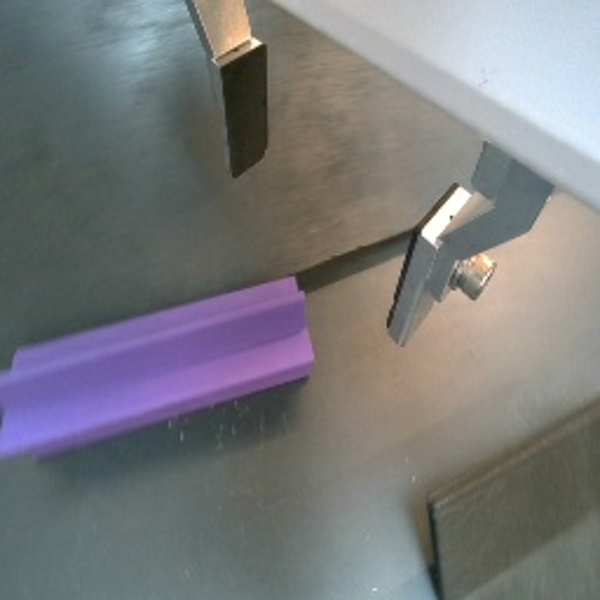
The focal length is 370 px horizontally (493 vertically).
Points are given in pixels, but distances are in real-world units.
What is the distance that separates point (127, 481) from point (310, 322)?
119mm

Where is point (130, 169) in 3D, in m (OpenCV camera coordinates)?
(-0.090, -0.055, 0.202)

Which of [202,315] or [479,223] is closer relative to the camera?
[479,223]

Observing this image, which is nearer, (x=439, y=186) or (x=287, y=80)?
(x=287, y=80)

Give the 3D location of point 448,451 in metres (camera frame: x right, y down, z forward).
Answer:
(0.081, 0.058, 0.191)

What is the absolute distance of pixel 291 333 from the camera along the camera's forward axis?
0.189m

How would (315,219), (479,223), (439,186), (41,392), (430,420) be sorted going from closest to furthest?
(479,223) < (41,392) < (430,420) < (315,219) < (439,186)

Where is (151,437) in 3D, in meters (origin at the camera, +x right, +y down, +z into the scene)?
(-0.075, 0.054, 0.195)

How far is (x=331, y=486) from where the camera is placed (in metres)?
0.183

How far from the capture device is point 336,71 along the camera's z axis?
0.736 ft

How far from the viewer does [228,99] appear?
15.2cm

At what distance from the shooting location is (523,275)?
0.792 ft

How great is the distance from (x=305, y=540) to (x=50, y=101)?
8.32 inches

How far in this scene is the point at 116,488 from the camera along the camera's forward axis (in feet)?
0.601

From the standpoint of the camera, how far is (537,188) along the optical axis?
0.083 meters

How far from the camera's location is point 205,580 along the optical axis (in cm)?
16.5

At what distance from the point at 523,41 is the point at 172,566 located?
18.9cm

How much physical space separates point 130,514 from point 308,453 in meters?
0.090

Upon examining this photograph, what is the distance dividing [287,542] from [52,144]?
0.194m

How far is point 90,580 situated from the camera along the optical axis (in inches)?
6.52

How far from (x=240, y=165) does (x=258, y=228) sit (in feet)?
0.169

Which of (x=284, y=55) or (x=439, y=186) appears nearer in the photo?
(x=284, y=55)

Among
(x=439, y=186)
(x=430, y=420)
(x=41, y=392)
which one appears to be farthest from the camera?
(x=439, y=186)
